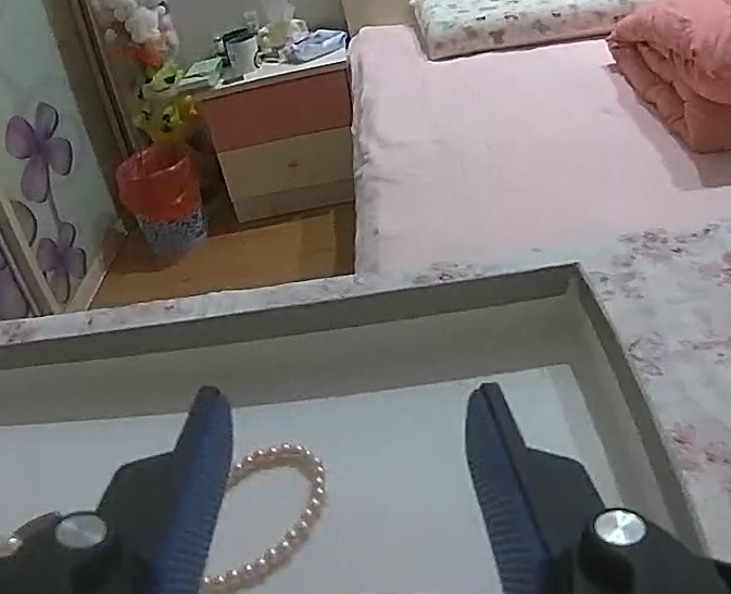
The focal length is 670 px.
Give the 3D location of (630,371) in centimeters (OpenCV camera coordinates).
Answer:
(9.1, 2.7, 21.8)

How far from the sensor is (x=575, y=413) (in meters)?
0.249

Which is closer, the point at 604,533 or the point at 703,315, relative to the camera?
the point at 604,533

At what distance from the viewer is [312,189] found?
78.67 inches

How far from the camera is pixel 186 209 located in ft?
6.373

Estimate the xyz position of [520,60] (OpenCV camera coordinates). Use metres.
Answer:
(0.379, -0.567, 1.513)

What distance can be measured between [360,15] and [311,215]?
651mm

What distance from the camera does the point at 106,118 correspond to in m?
2.125

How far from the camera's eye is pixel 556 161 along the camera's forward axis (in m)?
1.091

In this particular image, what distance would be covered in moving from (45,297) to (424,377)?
5.201 ft

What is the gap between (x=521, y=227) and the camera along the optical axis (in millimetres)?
955

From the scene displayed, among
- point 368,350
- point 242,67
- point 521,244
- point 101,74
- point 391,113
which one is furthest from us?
point 101,74

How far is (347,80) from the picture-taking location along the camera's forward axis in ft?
5.935

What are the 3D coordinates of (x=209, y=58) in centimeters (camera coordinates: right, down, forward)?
(-52.1, -79.0, 207.9)

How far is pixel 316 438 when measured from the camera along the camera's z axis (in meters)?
0.267

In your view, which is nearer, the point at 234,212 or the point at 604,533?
the point at 604,533

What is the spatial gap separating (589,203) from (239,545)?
86.6 centimetres

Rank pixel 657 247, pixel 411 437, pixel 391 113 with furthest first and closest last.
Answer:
pixel 391 113 > pixel 657 247 > pixel 411 437

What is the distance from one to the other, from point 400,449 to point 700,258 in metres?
0.185

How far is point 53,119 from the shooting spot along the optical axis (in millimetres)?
1774

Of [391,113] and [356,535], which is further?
[391,113]

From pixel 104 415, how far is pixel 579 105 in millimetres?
1185

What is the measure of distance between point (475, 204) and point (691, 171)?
367 mm
